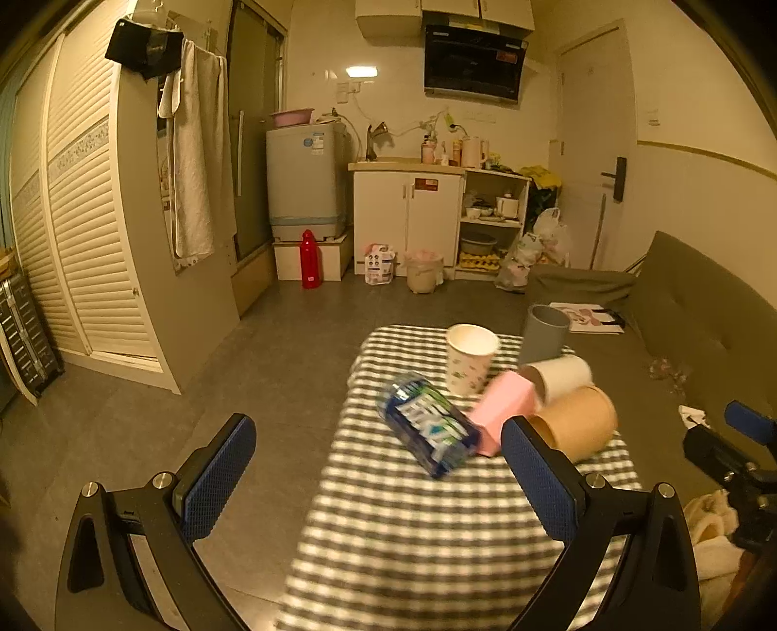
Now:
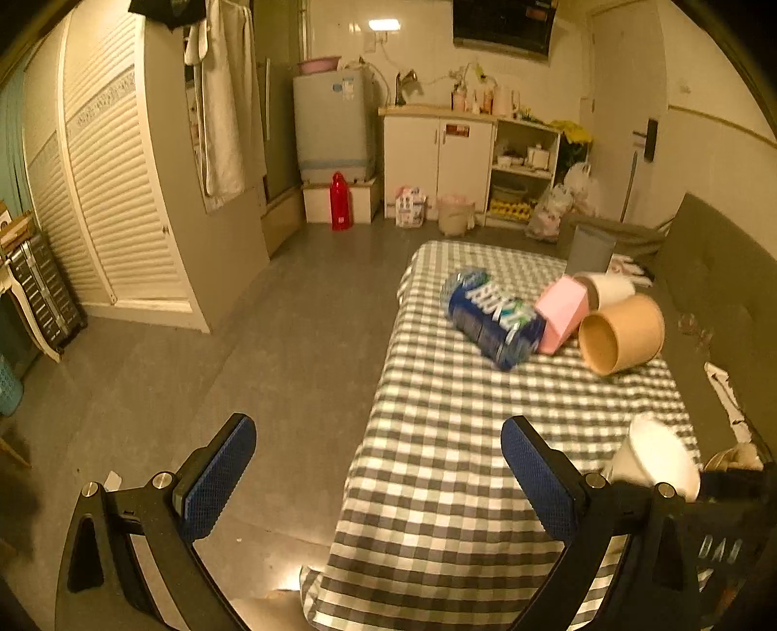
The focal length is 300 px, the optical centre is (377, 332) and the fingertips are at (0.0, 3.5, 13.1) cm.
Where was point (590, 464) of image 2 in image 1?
[519, 565]
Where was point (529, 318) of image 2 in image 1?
[458, 436]
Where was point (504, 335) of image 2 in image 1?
[432, 453]
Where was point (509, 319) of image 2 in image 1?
[438, 438]
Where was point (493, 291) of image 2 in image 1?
[426, 404]
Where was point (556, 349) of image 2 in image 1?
[496, 451]
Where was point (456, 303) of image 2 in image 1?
[391, 412]
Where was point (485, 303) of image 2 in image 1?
[416, 418]
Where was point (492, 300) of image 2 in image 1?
[424, 414]
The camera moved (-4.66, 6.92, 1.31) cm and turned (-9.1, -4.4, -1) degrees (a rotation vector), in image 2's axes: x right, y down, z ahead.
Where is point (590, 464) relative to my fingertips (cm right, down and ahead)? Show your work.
In image 1: (519, 565)
Lens distortion: too large to triangulate
Estimated depth ≈ 19.8 cm
Right of the camera ≈ 19.1 cm
Down from the camera ≈ 11.8 cm
Offset = (right, down, depth) − fingertips = (19.1, 11.8, 19.8) − (0.0, 3.5, 13.1) = (19.1, 8.3, 6.7) cm
If I closed now, would that point be between the fingertips? no
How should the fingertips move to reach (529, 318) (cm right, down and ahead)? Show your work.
In image 1: (458, 436)
Lens distortion: too large to triangulate
Estimated depth ≈ 25.0 cm
Right of the camera ≈ 14.0 cm
Down from the camera ≈ -1.3 cm
Offset = (right, down, depth) − fingertips = (14.0, -1.3, 25.0) − (0.0, 3.5, 13.1) = (14.0, -4.8, 11.9) cm
If I closed now, would that point be between the fingertips? no
